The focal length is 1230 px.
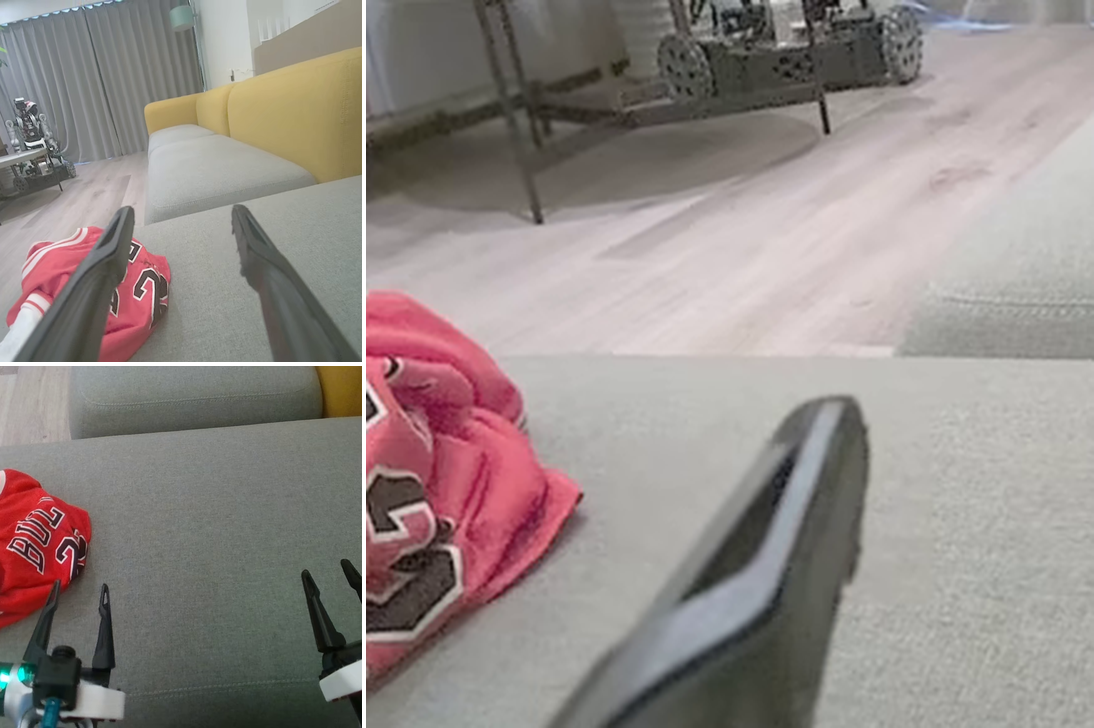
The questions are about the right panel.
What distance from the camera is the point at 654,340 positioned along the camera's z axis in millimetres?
1696

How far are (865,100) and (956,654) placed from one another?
256.3cm

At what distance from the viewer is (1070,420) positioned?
1.595 feet

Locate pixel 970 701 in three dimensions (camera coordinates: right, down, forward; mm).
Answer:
(65, 92, 346)

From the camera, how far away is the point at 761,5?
2.942m

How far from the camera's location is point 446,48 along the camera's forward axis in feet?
8.943

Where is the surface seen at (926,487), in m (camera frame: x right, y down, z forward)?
(0.070, 0.045, 0.456)

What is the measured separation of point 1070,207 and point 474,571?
19.22 inches

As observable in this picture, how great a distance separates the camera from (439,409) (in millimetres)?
504

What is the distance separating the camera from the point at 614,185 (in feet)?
8.137

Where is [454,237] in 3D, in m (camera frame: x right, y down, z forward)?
(-0.451, -0.221, 2.325)

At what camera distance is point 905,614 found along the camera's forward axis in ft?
1.276

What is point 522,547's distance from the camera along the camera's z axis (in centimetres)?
47.1

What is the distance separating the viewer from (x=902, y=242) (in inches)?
73.16
